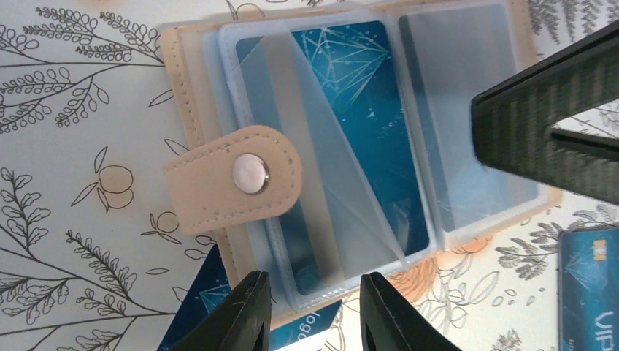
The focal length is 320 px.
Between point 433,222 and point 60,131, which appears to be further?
point 433,222

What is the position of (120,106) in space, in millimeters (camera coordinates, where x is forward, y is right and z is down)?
(98, -59, -21)

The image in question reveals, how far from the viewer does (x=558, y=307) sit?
15.9 cm

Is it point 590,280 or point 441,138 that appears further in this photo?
point 590,280

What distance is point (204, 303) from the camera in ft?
0.344

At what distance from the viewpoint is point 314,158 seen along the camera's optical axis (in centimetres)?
10.1

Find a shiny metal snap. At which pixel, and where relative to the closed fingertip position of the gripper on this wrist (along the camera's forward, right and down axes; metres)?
(250,174), offset (-0.021, -0.016, -0.034)

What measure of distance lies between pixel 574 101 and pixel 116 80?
4.75 inches

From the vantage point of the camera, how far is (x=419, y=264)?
133mm

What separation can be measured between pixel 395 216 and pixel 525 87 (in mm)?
58

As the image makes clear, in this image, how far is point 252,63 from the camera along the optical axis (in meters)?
0.099

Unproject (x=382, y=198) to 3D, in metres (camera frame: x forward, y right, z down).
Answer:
(0.111, 0.025, 0.008)

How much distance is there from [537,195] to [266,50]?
0.438 feet

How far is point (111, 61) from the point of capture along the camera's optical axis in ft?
0.318

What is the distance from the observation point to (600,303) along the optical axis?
165 mm

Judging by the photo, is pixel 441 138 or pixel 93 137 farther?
pixel 441 138

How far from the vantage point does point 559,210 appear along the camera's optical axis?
160 mm

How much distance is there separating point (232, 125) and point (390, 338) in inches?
2.89
